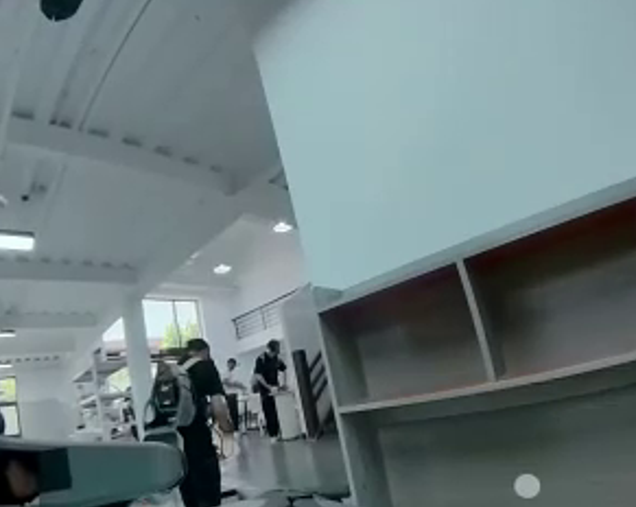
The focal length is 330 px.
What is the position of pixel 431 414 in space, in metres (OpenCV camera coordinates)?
(0.243, 0.324, 0.609)

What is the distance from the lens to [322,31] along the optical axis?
103.2 centimetres

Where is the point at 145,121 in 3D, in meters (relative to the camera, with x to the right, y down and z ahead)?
(-1.096, -0.904, 1.991)

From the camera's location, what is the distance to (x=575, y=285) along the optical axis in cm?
51.3

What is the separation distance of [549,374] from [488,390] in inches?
3.78

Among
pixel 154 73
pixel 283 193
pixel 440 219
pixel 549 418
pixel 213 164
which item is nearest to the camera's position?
pixel 549 418

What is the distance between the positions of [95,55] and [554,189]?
204.7 centimetres

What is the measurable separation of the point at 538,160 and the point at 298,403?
184.67 inches

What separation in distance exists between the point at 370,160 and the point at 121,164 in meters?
1.853

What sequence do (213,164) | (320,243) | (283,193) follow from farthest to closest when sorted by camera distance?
(283,193) > (213,164) > (320,243)

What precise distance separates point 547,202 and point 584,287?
17.1 centimetres

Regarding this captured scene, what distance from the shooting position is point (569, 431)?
0.456 meters

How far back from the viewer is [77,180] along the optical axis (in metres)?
2.200

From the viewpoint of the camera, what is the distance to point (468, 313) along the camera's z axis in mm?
627

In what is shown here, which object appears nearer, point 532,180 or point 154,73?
point 532,180

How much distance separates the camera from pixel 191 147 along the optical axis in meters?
2.366

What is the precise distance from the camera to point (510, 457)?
50.4 cm

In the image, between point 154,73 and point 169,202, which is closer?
point 154,73

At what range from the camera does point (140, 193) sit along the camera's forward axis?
262.9 cm

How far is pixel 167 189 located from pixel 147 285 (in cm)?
146.7

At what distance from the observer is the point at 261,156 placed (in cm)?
270.7

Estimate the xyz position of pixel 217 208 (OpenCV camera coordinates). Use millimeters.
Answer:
(-907, -427, 2959)

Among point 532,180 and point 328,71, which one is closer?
point 532,180
